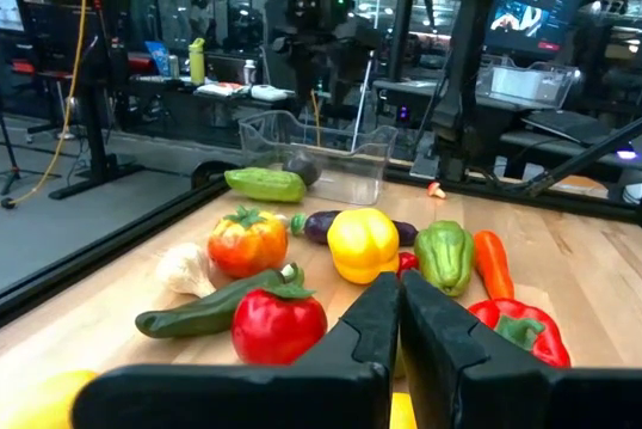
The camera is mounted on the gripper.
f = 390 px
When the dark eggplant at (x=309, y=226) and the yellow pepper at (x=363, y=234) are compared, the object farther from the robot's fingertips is the dark eggplant.
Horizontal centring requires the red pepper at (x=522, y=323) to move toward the left.
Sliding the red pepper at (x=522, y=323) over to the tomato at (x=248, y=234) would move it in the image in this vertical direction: up.
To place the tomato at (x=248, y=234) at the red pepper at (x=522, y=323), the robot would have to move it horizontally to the right in the image.
